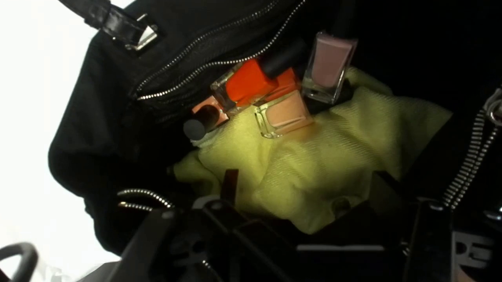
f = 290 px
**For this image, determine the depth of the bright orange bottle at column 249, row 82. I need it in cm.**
Roughly 20.9cm.

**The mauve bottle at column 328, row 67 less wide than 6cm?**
yes

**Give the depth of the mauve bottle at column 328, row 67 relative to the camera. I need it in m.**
It's about 0.194m away.

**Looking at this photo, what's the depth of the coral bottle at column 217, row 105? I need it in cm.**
I'd say 22.9cm.

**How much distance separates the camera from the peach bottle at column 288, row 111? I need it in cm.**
I'd estimate 23.5cm.

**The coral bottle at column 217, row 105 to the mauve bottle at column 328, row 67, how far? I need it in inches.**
Close to 3.5in.

